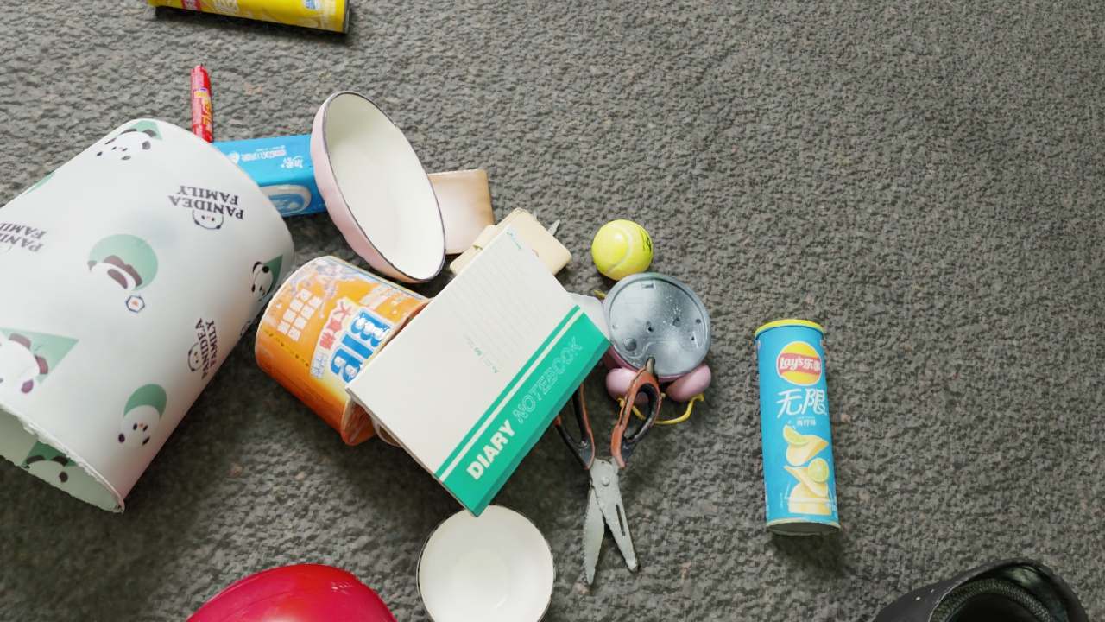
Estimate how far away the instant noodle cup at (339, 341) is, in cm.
70.8
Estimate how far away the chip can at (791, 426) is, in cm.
81.1
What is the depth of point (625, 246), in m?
0.823
